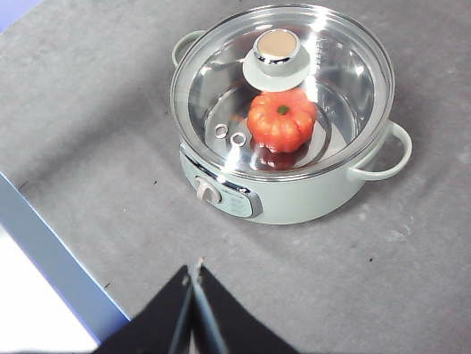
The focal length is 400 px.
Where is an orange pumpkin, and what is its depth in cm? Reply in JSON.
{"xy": [282, 120], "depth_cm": 46.6}
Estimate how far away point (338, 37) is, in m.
0.470
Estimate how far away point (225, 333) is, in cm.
8.6
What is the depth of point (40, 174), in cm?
62.3
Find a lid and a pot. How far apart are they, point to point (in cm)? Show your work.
Lid: at (208, 91), depth ≈ 53.0 cm
Pot: at (284, 199), depth ≈ 42.6 cm
Offset in the image plane ≈ 16.1 cm
Depth offset = 53.0 − 42.6 = 10.4 cm
Straight-line distance = √(offset in the image plane² + depth offset²) = √(16.1² + 10.4²) = 19.2 cm
